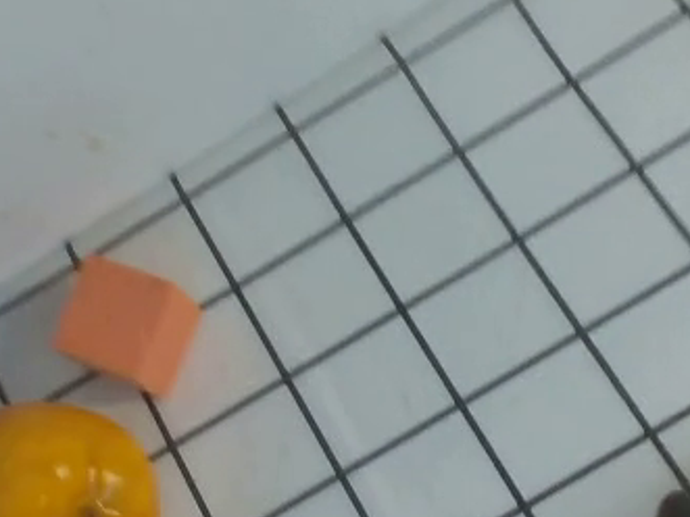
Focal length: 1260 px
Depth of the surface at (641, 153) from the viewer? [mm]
500 mm
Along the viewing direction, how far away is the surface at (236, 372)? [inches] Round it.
20 in
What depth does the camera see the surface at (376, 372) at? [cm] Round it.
49 cm
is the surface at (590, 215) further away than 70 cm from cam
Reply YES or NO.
NO
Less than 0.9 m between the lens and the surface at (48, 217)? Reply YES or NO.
YES
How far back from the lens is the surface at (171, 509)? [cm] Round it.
48 cm
